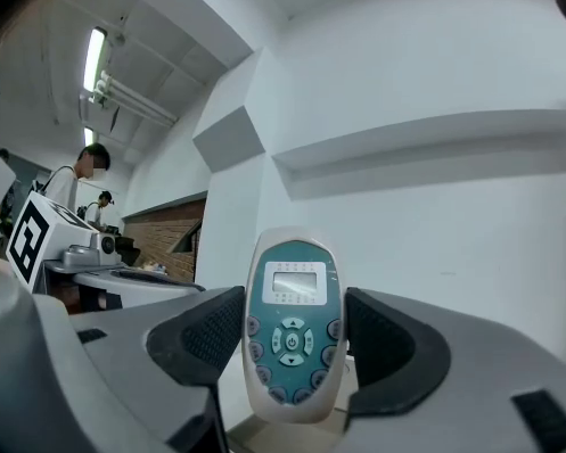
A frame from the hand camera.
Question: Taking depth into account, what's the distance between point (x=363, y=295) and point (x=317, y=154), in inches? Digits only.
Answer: 25.2

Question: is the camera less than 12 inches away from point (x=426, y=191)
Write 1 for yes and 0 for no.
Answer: 0

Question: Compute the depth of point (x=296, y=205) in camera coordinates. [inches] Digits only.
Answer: 29.4

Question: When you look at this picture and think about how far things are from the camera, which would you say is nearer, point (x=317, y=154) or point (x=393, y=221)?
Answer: point (x=393, y=221)

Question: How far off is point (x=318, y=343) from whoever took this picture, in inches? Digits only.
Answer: 3.2

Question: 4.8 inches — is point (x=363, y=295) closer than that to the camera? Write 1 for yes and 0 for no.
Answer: 1

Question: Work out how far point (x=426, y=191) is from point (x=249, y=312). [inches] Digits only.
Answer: 25.0

